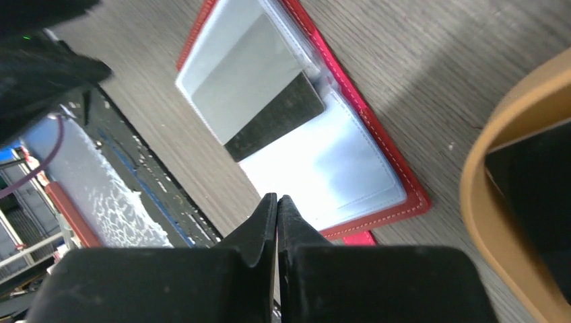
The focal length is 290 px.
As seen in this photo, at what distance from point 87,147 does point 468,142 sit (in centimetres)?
46.7

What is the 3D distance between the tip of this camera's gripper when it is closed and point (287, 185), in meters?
0.034

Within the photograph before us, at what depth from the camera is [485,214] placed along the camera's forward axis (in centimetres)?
9.2

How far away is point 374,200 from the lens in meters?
0.146

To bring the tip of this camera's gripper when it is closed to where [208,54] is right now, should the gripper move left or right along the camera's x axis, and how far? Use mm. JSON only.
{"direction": "left", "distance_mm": 39}

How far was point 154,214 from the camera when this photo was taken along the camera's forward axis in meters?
0.361

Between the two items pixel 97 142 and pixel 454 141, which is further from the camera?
pixel 97 142

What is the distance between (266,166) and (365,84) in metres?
0.081

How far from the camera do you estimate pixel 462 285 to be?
32 mm

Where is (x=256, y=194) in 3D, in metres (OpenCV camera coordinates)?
(-0.019, 0.022, 0.221)

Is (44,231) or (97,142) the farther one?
(44,231)

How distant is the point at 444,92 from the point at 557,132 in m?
0.041

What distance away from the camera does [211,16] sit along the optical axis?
0.498ft

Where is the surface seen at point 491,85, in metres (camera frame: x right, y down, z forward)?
(0.076, -0.029, 0.105)

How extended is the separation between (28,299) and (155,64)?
38.04 inches

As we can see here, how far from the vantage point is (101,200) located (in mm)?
491

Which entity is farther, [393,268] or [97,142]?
[97,142]

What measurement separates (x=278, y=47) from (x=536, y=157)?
10.8cm

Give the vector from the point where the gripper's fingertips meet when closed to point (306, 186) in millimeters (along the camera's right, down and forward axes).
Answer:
(17, -5, 23)

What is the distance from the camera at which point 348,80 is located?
13.6cm

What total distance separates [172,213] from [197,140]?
13.4 cm

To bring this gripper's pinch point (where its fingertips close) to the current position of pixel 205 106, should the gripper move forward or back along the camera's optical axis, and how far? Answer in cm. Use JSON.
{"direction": "forward", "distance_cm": 3.8}

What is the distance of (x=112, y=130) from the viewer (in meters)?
0.345

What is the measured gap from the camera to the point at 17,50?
0.120 meters

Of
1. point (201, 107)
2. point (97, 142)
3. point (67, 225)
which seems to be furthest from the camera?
point (67, 225)

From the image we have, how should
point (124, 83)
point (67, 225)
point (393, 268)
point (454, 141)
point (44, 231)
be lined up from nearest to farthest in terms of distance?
point (393, 268), point (454, 141), point (124, 83), point (67, 225), point (44, 231)

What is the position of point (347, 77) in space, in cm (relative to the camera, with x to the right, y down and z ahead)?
(3.1, -4.1, 13.6)
